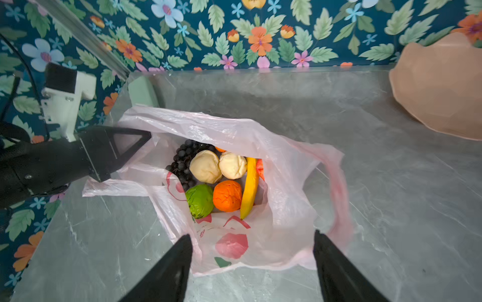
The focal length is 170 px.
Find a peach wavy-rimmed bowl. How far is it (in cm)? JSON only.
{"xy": [440, 86], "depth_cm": 40.6}
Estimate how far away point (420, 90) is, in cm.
41.2
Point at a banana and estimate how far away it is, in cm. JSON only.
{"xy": [250, 187], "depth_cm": 37.5}
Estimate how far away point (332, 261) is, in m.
0.081
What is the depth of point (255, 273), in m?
0.344
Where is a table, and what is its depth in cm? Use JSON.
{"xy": [391, 209], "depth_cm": 33.8}
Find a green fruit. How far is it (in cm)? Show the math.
Location: (199, 200)
Opposite edges: (197, 185), (206, 216)
Size in pixels = √((206 - 197)² + (216 - 185)²) = 32 px
Actual size ≈ 6.8 cm
Depth = focal length × actual size / size in pixels = 170 × 6.8 / 32 = 36.1 cm
